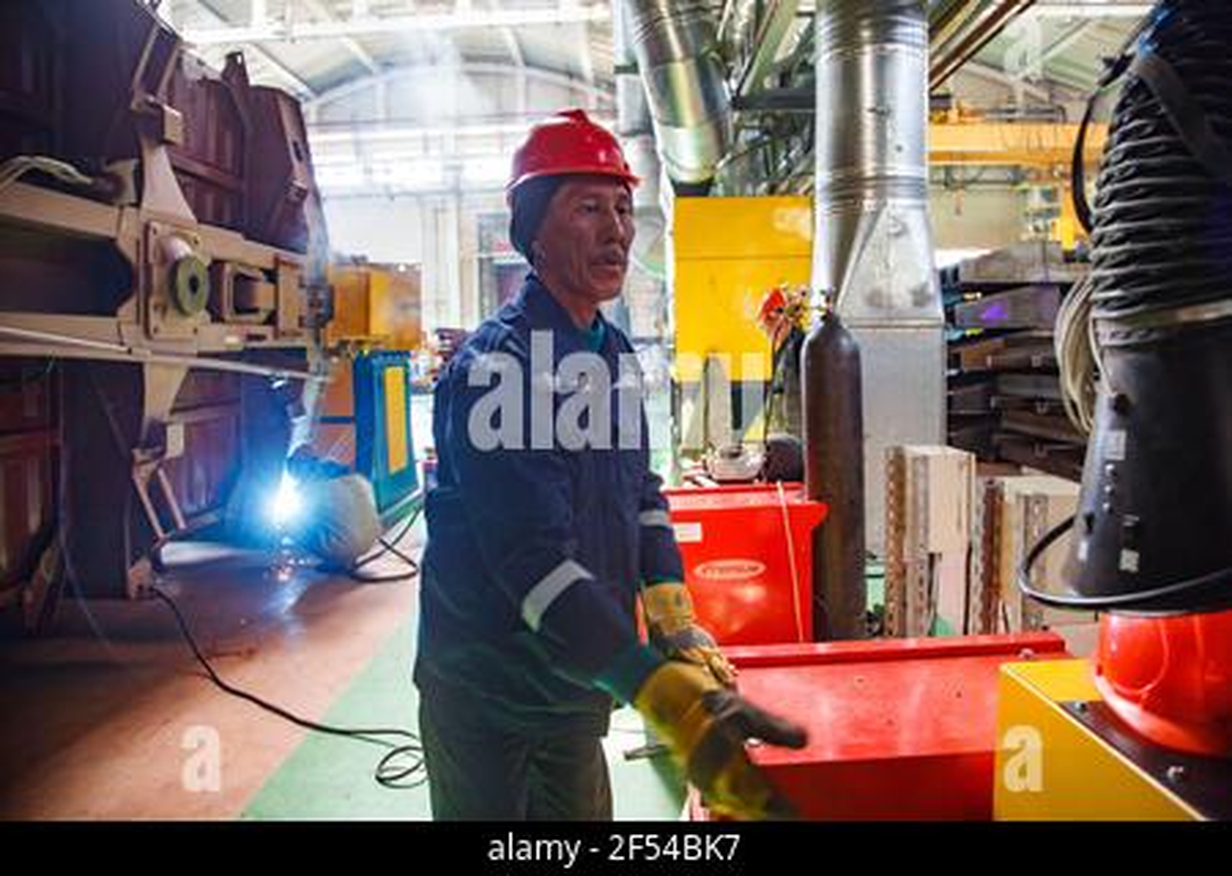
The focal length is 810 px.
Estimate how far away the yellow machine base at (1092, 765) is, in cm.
115.0
